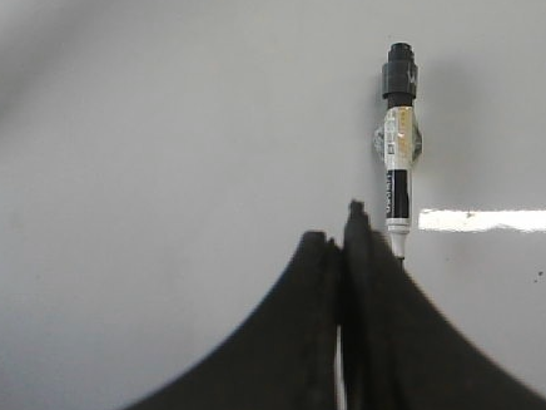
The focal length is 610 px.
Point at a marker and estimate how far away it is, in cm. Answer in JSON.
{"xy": [401, 134], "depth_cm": 36.2}
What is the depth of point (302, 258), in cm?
11.0
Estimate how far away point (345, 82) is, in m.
0.398
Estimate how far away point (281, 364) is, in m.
0.069
